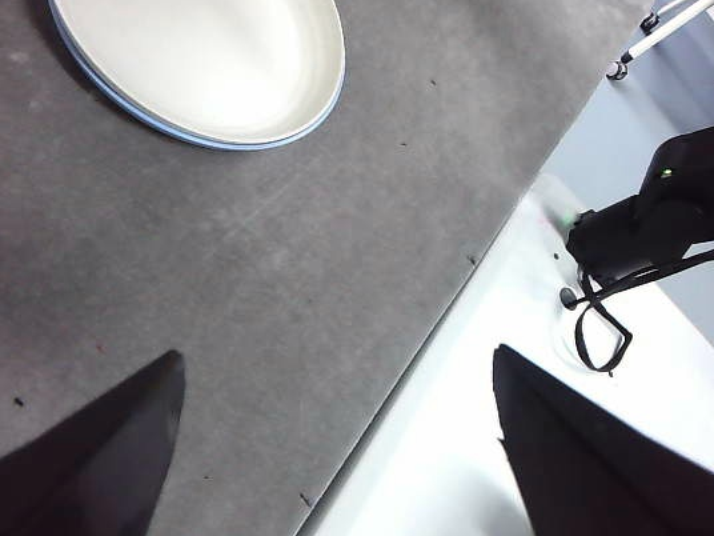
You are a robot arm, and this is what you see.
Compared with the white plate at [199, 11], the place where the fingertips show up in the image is lower.
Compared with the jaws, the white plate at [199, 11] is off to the left.
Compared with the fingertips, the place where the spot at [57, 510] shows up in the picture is lower.
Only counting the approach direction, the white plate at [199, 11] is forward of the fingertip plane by 13.3 inches.
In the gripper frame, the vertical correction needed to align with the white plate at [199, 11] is 2.3 inches up.
